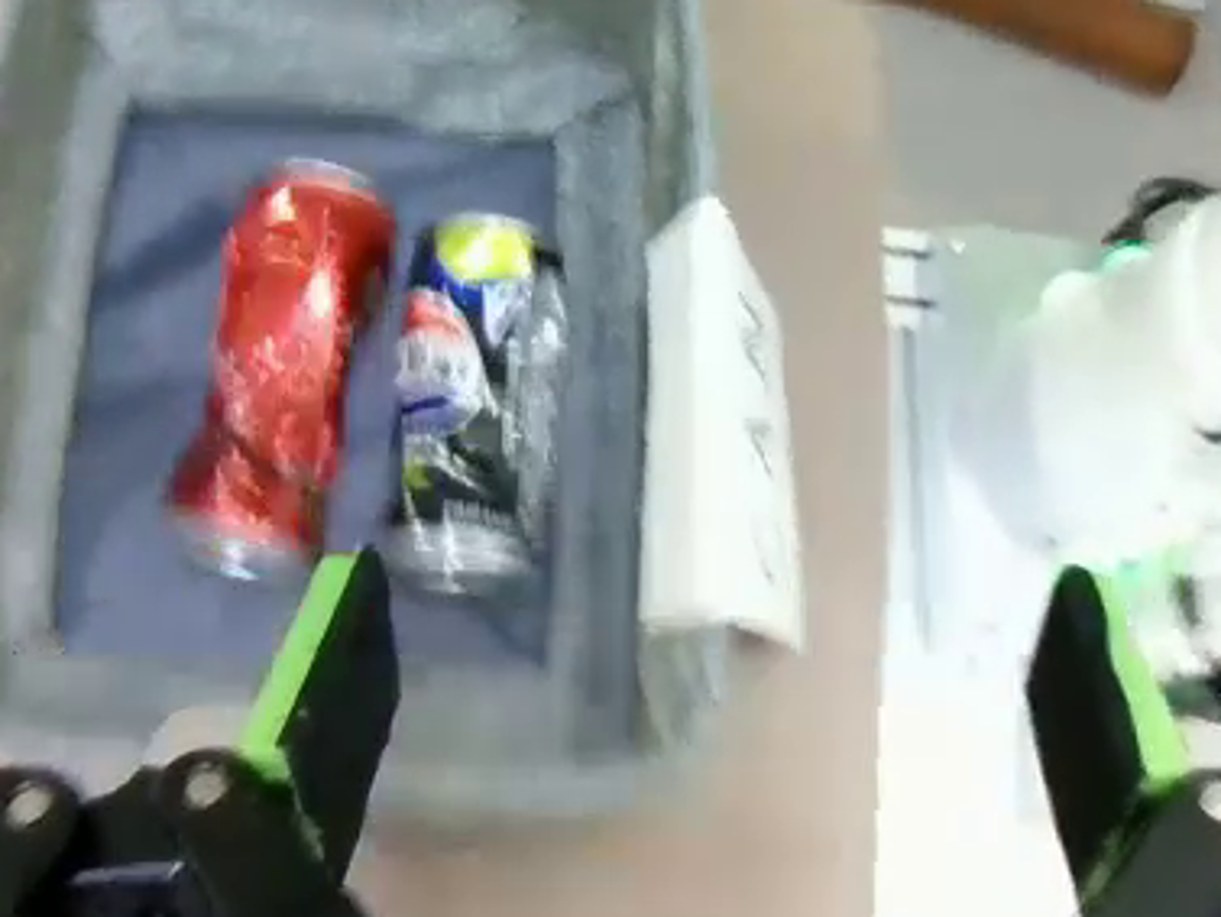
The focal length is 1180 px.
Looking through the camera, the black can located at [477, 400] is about 37 cm away.
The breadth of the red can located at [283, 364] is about 4 cm.
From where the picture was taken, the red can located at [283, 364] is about 35 cm away.
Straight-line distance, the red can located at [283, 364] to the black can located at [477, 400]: 6 cm.
